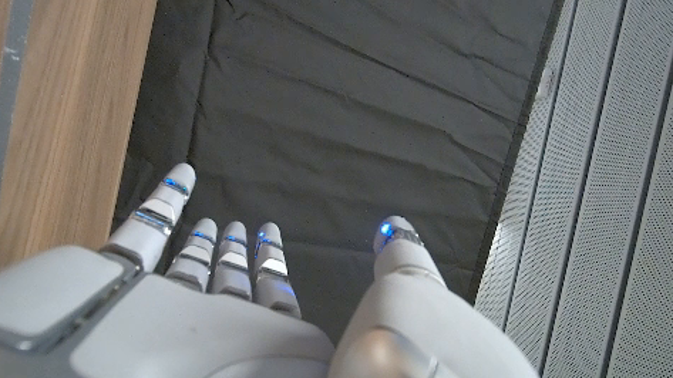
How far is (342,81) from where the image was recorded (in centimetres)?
65.3

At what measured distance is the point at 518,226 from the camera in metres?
1.622

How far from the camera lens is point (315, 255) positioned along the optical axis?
0.642m

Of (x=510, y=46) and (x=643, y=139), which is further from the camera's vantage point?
(x=643, y=139)

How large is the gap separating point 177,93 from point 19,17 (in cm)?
34.0

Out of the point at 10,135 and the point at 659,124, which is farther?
the point at 659,124

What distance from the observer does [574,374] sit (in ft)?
4.193

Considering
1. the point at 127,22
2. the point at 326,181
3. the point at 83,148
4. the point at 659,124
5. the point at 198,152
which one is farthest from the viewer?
the point at 659,124

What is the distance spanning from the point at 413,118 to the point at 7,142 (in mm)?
680

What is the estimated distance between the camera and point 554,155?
1.540m

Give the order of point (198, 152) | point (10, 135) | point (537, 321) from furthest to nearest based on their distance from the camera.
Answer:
point (537, 321) > point (198, 152) > point (10, 135)

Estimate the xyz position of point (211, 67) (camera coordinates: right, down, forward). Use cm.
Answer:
(-21.5, -19.0, 52.8)

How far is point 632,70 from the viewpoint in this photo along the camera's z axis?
1.353m

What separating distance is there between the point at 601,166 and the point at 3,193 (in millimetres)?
1713

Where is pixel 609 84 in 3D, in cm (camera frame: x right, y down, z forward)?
(102.8, -36.0, 140.5)

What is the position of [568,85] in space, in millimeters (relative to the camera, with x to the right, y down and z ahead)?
(964, -394, 1531)

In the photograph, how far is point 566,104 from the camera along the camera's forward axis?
4.999 feet

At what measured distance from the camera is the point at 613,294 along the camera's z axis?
1.253 m

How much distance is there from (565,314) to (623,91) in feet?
2.653

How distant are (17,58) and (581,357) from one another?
1.696 metres

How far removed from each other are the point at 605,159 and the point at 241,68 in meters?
1.440

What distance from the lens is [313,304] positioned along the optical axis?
645mm

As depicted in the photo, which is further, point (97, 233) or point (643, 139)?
point (643, 139)
